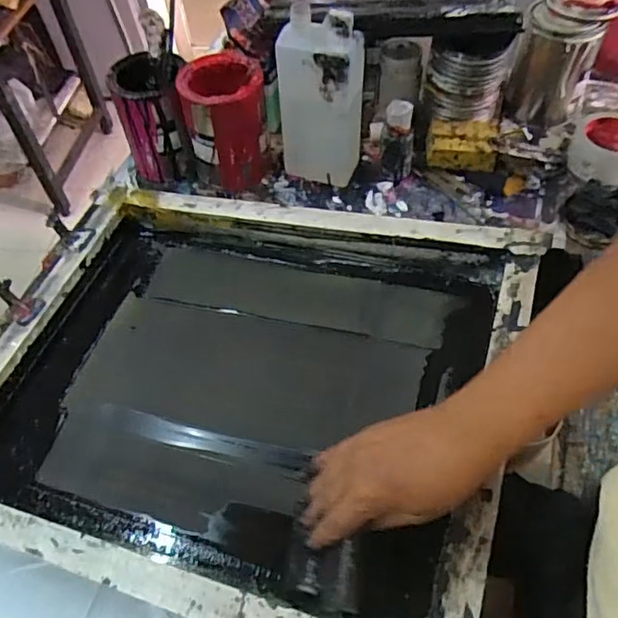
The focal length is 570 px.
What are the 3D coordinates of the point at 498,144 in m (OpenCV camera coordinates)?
(0.259, -0.225, 0.786)

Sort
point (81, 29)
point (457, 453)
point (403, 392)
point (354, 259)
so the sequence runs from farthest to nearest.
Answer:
1. point (81, 29)
2. point (354, 259)
3. point (403, 392)
4. point (457, 453)

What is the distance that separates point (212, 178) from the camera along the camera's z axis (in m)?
0.817

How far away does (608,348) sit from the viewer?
14.54 inches

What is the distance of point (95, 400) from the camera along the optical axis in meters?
0.621

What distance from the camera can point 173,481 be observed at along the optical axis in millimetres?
549

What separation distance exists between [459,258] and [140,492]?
0.414 metres

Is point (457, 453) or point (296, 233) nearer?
point (457, 453)

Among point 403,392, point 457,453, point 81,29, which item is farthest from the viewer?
point 81,29

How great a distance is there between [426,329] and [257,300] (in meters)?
0.198

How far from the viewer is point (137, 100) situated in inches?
29.23

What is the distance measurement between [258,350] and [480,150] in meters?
0.425

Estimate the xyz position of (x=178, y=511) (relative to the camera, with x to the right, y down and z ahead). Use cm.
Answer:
(-12.2, 19.1, 52.7)

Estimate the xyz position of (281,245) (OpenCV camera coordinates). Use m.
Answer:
(-0.034, -0.080, 0.719)

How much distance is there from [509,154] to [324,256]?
31.0 cm

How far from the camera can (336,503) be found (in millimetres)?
412

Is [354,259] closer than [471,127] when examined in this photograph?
Yes

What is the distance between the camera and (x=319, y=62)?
668 millimetres

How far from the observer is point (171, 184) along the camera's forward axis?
0.849 m

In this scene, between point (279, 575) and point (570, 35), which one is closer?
point (279, 575)

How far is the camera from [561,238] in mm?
758

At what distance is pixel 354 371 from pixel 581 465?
0.821 feet

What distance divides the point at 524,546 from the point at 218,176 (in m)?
0.599
